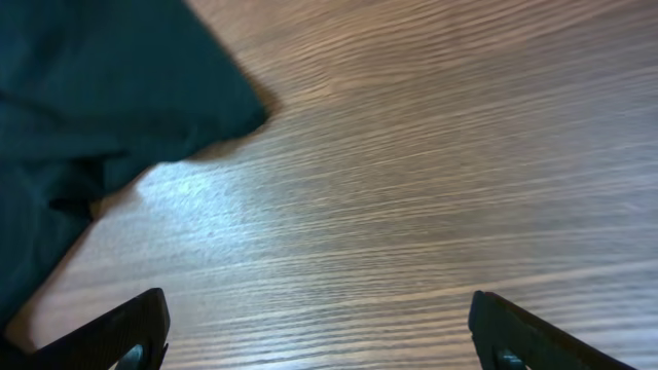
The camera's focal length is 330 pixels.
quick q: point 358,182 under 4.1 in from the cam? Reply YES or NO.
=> NO.
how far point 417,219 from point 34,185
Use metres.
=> 0.30 m.
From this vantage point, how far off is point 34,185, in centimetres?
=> 27 cm.
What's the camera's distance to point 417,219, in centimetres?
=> 19 cm.
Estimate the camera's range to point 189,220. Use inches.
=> 9 in.
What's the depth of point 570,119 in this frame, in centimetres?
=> 17 cm.
